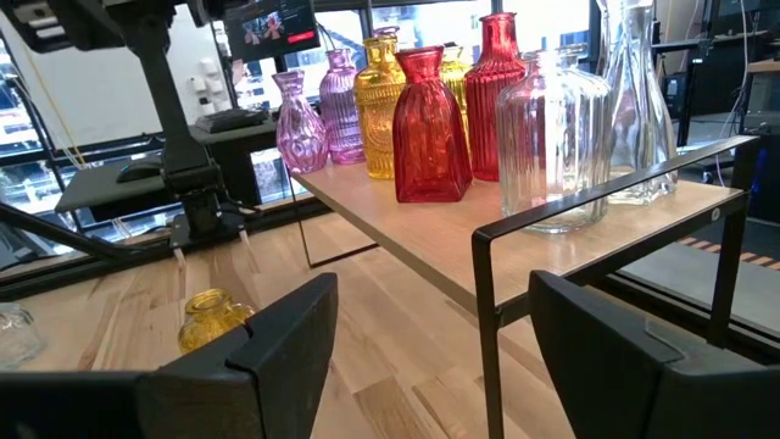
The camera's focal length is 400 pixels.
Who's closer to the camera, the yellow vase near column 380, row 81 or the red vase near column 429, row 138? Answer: the red vase
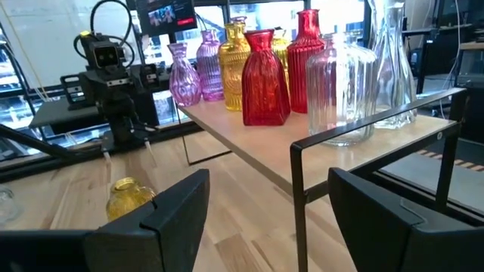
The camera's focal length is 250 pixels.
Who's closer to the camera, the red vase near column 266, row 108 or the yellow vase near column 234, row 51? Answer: the red vase
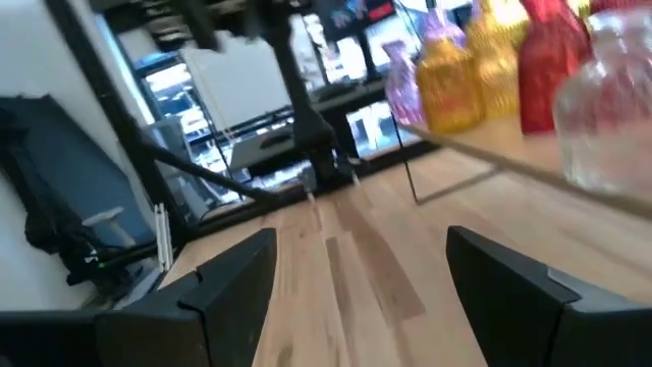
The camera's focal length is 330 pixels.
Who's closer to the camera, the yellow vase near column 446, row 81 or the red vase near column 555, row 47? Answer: the red vase
